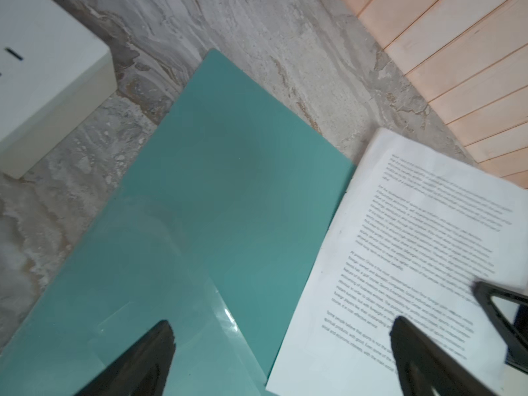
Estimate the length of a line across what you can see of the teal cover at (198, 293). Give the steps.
Real size ~ 17.0 cm
Edge pixels: (94, 221), (278, 348)
Apparent size = sqrt((278 - 94)**2 + (348 - 221)**2) = 224 px
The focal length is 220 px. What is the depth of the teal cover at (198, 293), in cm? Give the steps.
Distance = focal length * real size / apparent size = 220 * 17.0 / 224 = 16.7 cm
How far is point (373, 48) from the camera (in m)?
0.348
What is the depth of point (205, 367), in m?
0.166
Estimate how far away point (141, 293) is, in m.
0.155
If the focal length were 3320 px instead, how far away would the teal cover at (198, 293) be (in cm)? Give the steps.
Distance = focal length * real size / apparent size = 3320 * 17.0 / 224 = 252.0 cm
